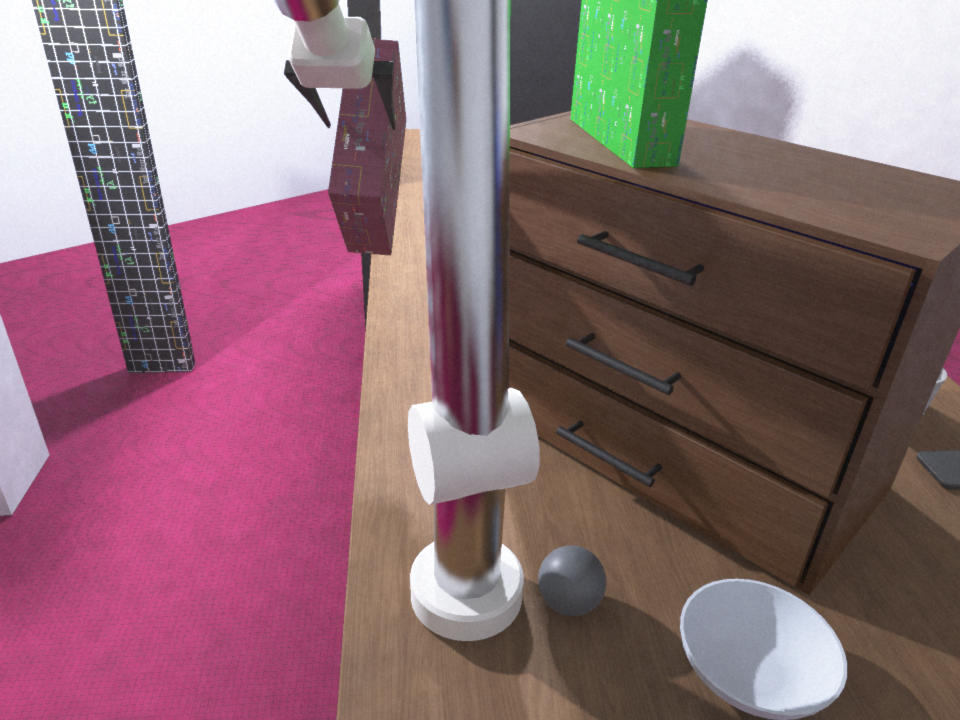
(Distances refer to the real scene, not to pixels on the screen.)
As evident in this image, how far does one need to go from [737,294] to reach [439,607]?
1.319 ft

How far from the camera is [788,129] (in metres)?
3.62

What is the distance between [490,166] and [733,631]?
19.83 inches

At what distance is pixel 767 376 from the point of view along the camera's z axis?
2.272ft

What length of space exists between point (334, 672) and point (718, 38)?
3.55m

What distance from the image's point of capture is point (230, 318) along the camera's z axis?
99.05 inches

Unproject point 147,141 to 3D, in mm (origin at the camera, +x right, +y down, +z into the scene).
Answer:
(-846, -556, 1880)

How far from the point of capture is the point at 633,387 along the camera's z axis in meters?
0.81

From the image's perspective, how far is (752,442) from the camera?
0.73 m

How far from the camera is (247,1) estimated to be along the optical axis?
3035 mm

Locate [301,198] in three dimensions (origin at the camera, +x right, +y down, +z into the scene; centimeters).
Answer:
(-85.4, -77.3, 353.6)

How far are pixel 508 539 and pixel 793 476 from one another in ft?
0.99

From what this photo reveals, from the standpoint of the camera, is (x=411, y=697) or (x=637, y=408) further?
(x=637, y=408)

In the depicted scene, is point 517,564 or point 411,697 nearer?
point 411,697

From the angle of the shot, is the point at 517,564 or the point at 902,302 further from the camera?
the point at 517,564

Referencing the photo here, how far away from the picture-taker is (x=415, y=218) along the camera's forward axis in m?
1.63

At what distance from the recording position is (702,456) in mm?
781
